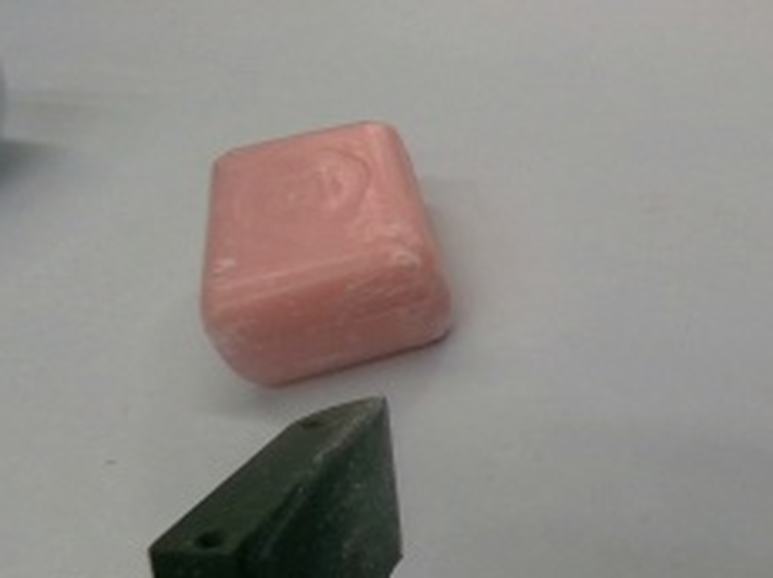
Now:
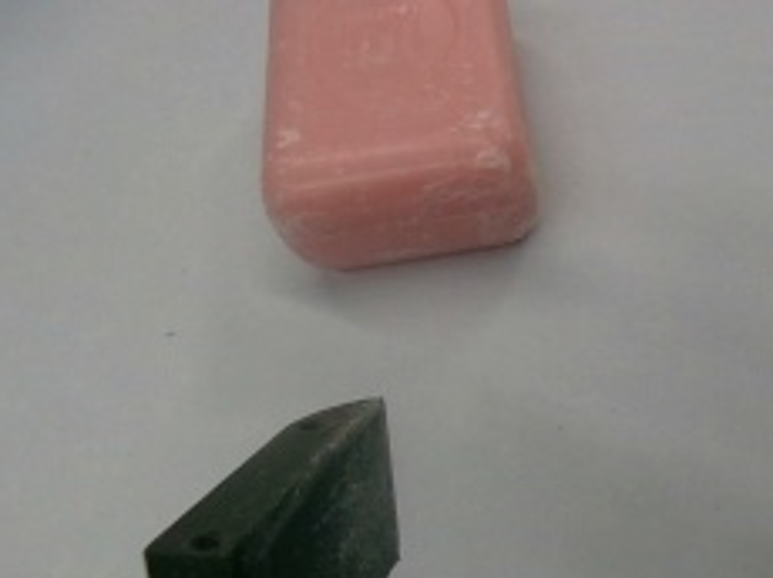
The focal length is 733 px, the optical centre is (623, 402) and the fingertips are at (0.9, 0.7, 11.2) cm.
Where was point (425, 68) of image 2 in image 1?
[343, 203]
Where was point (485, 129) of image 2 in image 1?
[398, 236]
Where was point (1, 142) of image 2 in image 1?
out of view
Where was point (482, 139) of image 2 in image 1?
[395, 244]
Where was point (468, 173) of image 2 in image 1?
[385, 271]
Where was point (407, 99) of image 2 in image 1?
[329, 225]
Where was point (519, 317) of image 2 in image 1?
[443, 398]
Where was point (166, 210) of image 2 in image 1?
[110, 365]
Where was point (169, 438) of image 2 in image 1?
[103, 550]
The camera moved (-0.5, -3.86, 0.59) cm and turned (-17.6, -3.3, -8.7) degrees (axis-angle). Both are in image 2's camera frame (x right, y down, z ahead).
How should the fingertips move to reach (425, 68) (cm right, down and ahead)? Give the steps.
Same point in image 1: (343, 203)
Lens distortion: small
With the camera's turn undone = (343, 203) rotated by (17.6, 3.3, 8.7) degrees = (407, -107)
Parallax in y = -107 - 68 = -175 px
Pixels from centre = -107 - 402 = -509 px
Depth = (focal length * move down - pixels from centre * move ahead) / parallax = (733 * (-3.86) - (-509) * 0.59) / (-175) = (-2829.38 - (-300.31)) / (-175) = -2529.07 / (-175) = 14.5 cm
Right of the camera = (x - centre x) * depth / focal length = (425 - 623) * 14.5 / 733 = -3.9 cm
Down from the camera = (y - centre y) * depth / focal length = (68 - 402) * 14.5 / 733 = -6.6 cm
From the fingertips = (right, down, depth) - fingertips = (-3.9, -6.6, 14.5) - (0.9, 0.7, 11.2) = (-4.8, -7.3, 3.3) cm
Would the fingertips close on that exact spot? no
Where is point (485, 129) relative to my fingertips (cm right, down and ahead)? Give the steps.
Same point in image 1: (398, 236)
Lens distortion: small
With the camera's turn undone = (398, 236) rotated by (17.6, 3.3, 8.7) degrees = (466, -56)
Parallax in y = -56 - 129 = -185 px
Pixels from centre = -56 - 402 = -458 px
Depth = (focal length * move down - pixels from centre * move ahead) / parallax = (733 * (-3.86) - (-458) * 0.59) / (-185) = (-2829.38 - (-270.22)) / (-185) = -2559.16 / (-185) = 13.8 cm
Right of the camera = (x - centre x) * depth / focal length = (485 - 623) * 13.8 / 733 = -2.6 cm
Down from the camera = (y - centre y) * depth / focal length = (129 - 402) * 13.8 / 733 = -5.1 cm
From the fingertips = (right, down, depth) - fingertips = (-2.6, -5.1, 13.8) - (0.9, 0.7, 11.2) = (-3.5, -5.8, 2.6) cm
Would the fingertips close on that exact spot? no
